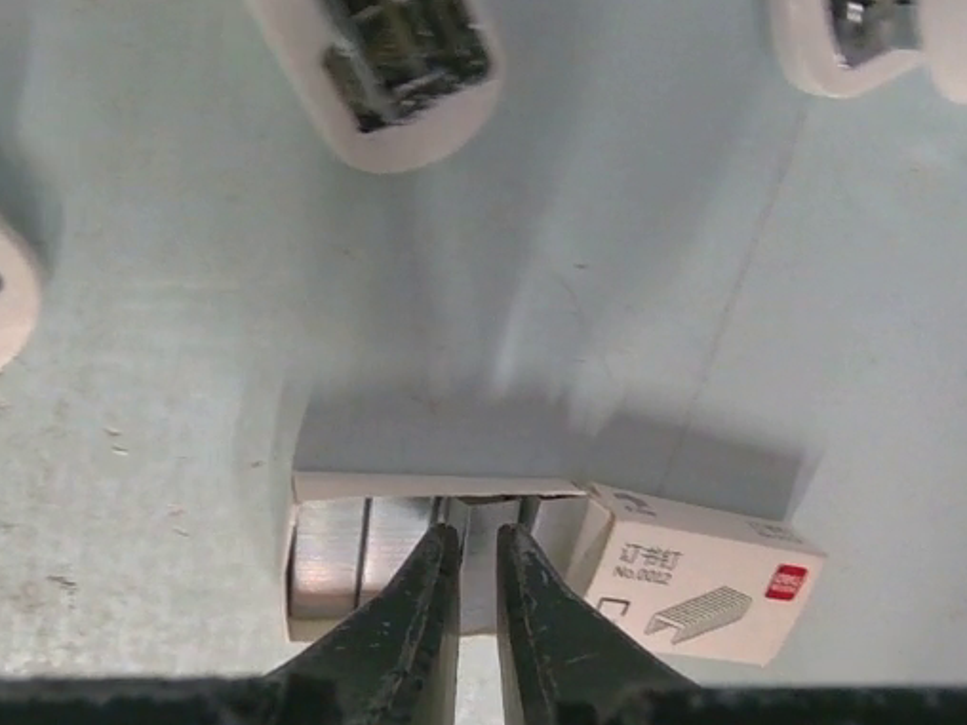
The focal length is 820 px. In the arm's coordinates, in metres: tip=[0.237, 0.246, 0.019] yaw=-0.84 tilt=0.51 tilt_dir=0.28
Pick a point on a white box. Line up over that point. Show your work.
White box: pixel (693, 573)
Where the gripper would land: (471, 537)
Offset right in the picture ≈ 0.048 m
Offset up in the picture ≈ -0.017 m
Picture right, in the arm's axes = (cos(yaw), sin(yaw)) = (cos(-0.84), sin(-0.84)) = (0.667, -0.745)
Picture up, in the arm's axes = (-sin(yaw), cos(yaw)) = (0.745, 0.667)
Move = offset right × picture right + offset up × picture up = 0.048 × (0.667, -0.745) + (-0.017) × (0.745, 0.667) = (0.019, -0.047) m
Goal = tip + move = (0.237, 0.246) + (0.019, -0.047) = (0.256, 0.199) m
Length of the move = √(0.019² + (-0.047)²) = 0.051 m
Lined up to begin with (within 0.02 m)? 0.051 ≥ 0.02, so no
